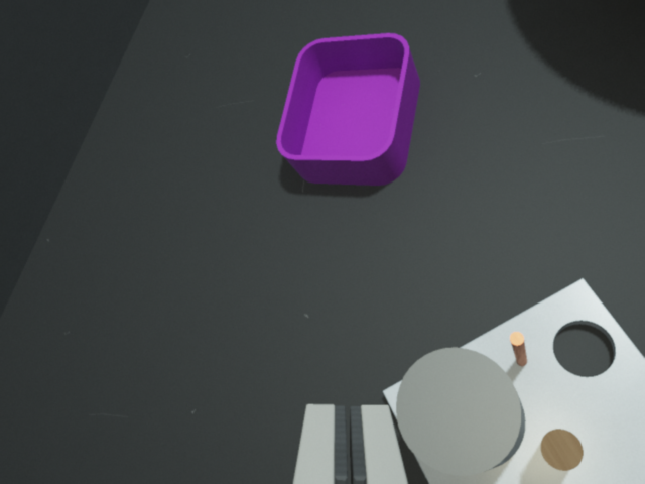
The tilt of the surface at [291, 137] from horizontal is 90°.
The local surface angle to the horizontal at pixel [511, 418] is 0°.
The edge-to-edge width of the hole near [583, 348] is 2.8 cm.
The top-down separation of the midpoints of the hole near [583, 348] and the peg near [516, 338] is 3.0 cm.
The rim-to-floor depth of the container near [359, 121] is 3.2 cm.
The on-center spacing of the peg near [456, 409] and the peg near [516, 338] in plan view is 3.8 cm.
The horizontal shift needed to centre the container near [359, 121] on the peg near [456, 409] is 20.4 cm.
